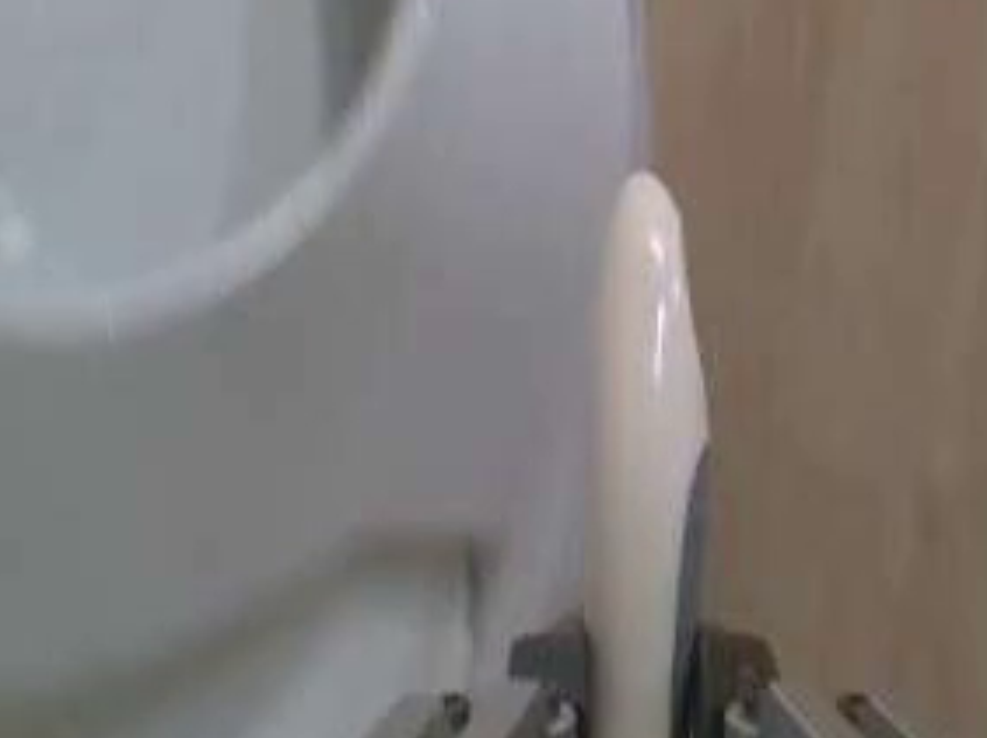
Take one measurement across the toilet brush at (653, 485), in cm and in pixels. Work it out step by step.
Real span ≈ 1.9 cm
Endpoints: (590, 482), (702, 488)
Apparent span = √((702 − 590)² + (488 − 482)²) = 112 px
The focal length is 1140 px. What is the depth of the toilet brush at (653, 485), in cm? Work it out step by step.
Distance from the camera = focal length × real span ÷ apparent span = 1140 × 1.9 ÷ 112 = 19.3 cm
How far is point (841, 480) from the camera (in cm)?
64.2
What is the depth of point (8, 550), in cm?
22.3
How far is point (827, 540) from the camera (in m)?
0.643
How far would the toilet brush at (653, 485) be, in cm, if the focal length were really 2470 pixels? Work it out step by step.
Distance from the camera = focal length × real span ÷ apparent span = 2470 × 1.9 ÷ 112 = 41.9 cm
